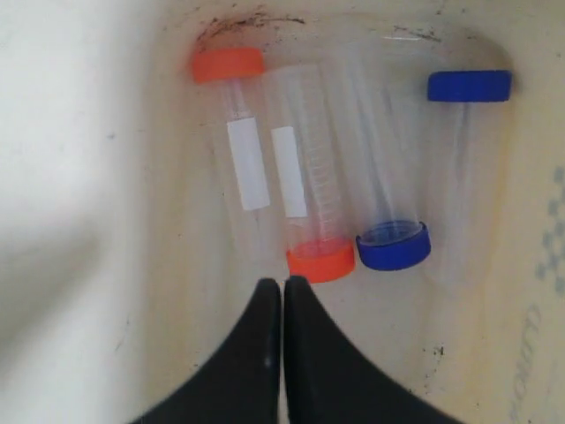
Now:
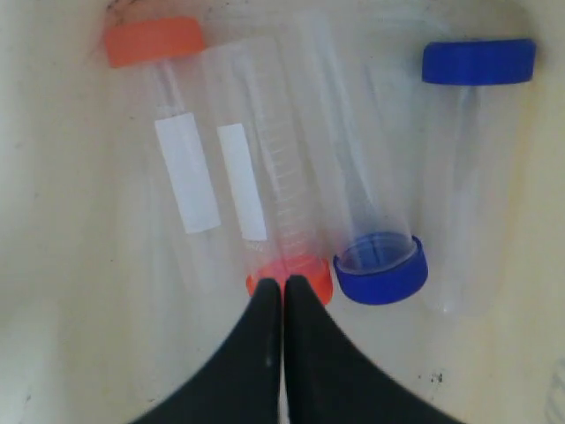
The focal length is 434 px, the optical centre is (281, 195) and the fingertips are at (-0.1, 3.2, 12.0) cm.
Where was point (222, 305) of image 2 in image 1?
[265, 272]
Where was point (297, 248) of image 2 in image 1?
[328, 227]
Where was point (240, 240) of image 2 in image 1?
[284, 218]
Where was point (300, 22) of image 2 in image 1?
[337, 55]
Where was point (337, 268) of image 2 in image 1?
[358, 242]
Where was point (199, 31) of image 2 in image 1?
[260, 59]
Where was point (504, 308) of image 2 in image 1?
[492, 281]
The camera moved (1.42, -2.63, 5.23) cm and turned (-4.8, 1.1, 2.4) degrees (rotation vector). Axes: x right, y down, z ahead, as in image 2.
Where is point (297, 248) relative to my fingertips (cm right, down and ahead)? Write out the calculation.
Same point in image 1: (328, 227)
Lens distortion: small
Corrected for the turn = (328, 227) rotated by (4.8, -1.1, -2.4) degrees = (320, 189)
Disparity in y = 189 − 248 = -59 px
Pixels from centre = 189 − 195 = -6 px
Depth = (focal length × move down − pixels from centre × move ahead) ÷ disparity = (434 × (-2.63) − (-6) × 5.23) ÷ (-59) = (-1141.42 − (-31.38)) ÷ (-59) = -1110.04 ÷ (-59) = 18.8 cm
Right of the camera = (x − centre x) × depth ÷ focal length = (297 − 281) × 18.8 ÷ 434 = 0.7 cm
Down from the camera = (y − centre y) × depth ÷ focal length = (248 − 195) × 18.8 ÷ 434 = 2.3 cm
From the fingertips = (right, down, depth) − fingertips = (0.7, 2.3, 18.8) − (-0.1, 3.2, 12.0) = (0.8, -0.9, 6.8) cm
Between the fingers? no
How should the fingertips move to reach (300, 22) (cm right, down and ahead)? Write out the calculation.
Same point in image 1: (337, 55)
Lens distortion: small
Corrected for the turn = (337, 55) rotated by (4.8, -1.1, -2.4) degrees = (323, 12)
Disparity in x = 323 − 300 = 23 px
Pixels from centre = 323 − 281 = 42 px
Depth = (focal length × move right − pixels from centre × move ahead) ÷ disparity = (434 × 1.42 − 42 × 5.23) ÷ 23 = (616.28 − 219.66) ÷ 23 = 396.62 ÷ 23 = 17.2 cm
Right of the camera = (x − centre x) × depth ÷ focal length = (300 − 281) × 17.2 ÷ 434 = 0.8 cm
Down from the camera = (y − centre y) × depth ÷ focal length = (22 − 195) × 17.2 ÷ 434 = -6.9 cm
From the fingertips = (right, down, depth) − fingertips = (0.8, -6.9, 17.2) − (-0.1, 3.2, 12.0) = (0.9, -10.1, 5.2) cm
Between the fingers? no
